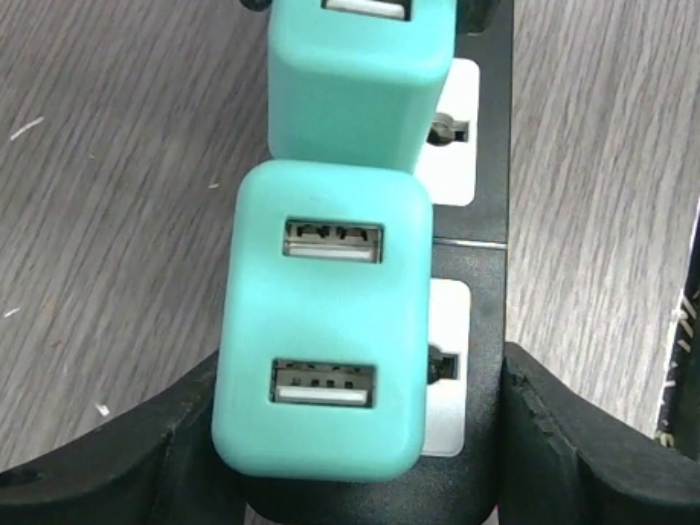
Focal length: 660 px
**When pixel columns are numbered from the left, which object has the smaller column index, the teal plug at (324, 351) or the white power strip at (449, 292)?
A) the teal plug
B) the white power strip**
A

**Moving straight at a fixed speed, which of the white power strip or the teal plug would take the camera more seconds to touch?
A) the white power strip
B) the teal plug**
A

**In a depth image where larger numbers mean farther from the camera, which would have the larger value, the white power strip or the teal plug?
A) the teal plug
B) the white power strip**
B

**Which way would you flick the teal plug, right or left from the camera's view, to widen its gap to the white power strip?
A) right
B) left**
B

